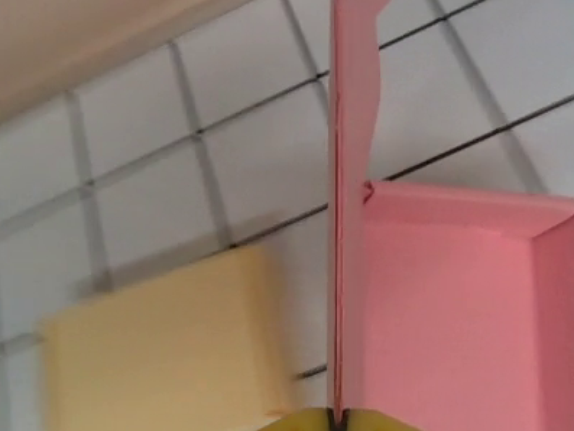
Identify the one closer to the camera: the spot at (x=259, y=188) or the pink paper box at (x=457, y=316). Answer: The pink paper box at (x=457, y=316)
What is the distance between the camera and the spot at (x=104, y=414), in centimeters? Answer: 34.0 cm
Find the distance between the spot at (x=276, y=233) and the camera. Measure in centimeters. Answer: 39.0 cm
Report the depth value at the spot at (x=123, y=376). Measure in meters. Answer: 0.344 m
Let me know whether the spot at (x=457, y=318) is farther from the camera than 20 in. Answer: No
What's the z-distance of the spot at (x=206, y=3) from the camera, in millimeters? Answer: 491 mm
